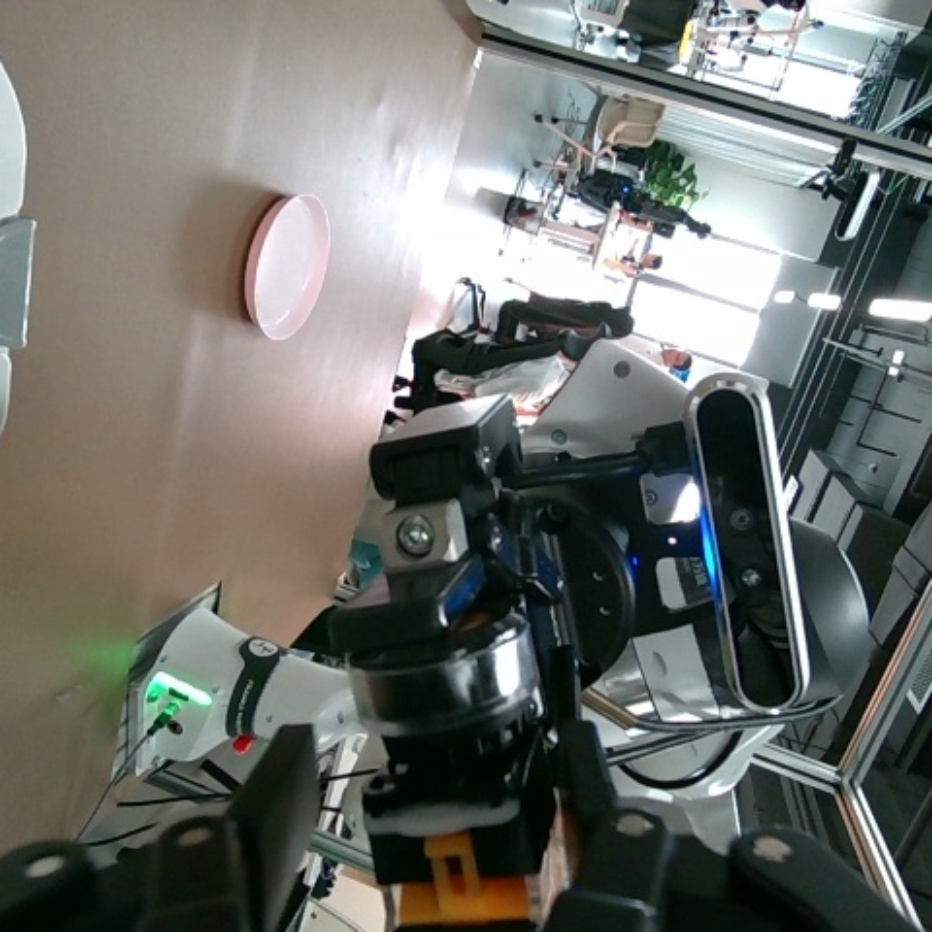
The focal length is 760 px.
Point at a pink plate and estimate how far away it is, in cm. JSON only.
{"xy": [290, 251], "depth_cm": 91.3}
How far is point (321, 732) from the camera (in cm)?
95.7
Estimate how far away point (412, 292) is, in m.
1.495
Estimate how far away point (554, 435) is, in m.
0.321
